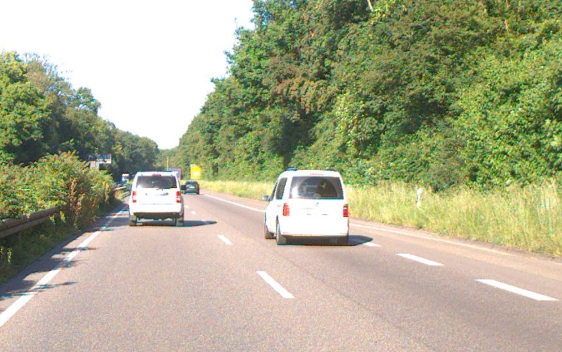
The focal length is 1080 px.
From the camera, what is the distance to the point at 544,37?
37.4 m

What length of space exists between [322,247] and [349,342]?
1461 cm

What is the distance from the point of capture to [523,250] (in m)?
25.6

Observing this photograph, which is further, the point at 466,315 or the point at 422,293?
the point at 422,293

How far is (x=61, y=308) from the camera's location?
12690mm

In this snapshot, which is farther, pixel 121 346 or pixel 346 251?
pixel 346 251

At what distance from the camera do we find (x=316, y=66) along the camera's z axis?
7919cm

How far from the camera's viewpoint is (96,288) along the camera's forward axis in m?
15.2

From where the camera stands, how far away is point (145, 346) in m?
10.0

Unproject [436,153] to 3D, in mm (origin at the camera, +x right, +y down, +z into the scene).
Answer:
(6111, -836, 43693)

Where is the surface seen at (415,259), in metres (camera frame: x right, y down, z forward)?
(2.67, 1.58, 21.93)

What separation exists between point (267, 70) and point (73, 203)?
162 feet

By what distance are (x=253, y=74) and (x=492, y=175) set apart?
45.8 metres

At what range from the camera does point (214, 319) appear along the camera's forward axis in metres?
12.1

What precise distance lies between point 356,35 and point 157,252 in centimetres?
4177

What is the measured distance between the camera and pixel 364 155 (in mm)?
60617

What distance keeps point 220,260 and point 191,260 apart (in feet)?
1.82

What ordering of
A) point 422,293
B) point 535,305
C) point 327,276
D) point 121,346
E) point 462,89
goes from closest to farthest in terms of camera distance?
point 121,346
point 535,305
point 422,293
point 327,276
point 462,89

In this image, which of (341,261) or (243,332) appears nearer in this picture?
(243,332)

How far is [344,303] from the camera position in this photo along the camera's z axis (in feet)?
45.3

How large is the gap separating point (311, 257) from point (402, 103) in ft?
86.7

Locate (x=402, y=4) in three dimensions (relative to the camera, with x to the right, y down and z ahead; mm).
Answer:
(5505, -7426, 50050)

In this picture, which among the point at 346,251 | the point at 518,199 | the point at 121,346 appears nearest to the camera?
the point at 121,346
